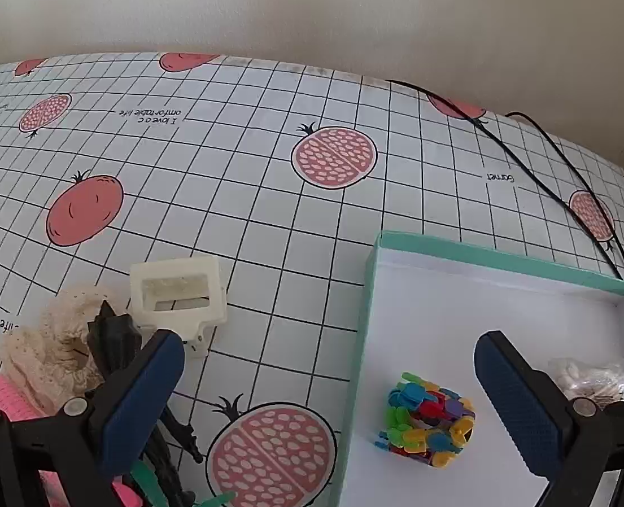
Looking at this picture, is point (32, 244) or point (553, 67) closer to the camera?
point (32, 244)

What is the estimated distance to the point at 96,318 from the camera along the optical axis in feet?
0.47

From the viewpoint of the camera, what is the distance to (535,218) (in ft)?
0.75

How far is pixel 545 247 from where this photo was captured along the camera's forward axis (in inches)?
8.53

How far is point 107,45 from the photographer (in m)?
0.34

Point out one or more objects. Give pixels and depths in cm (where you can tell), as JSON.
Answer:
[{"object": "pink comb", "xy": [10, 397]}, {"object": "black cable", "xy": [568, 165]}, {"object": "lace scrunchie", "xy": [47, 349]}, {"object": "teal-rimmed white tray", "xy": [507, 260], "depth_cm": 19.2}]

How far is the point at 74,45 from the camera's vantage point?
0.34 m

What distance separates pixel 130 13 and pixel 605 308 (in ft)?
1.92

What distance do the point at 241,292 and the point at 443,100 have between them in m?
0.25

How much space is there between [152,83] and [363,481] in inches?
13.73

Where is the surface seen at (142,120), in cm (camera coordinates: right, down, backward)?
(-14.2, -10.8, -24.8)

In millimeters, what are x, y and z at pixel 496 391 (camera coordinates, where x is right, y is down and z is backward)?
(53, 41, -85)

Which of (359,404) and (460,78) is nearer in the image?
(359,404)

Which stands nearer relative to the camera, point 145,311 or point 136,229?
point 145,311

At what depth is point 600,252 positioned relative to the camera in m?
0.22

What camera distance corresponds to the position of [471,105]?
11.31 inches

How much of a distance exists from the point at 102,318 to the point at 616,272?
0.36 meters

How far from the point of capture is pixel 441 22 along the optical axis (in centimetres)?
25.8
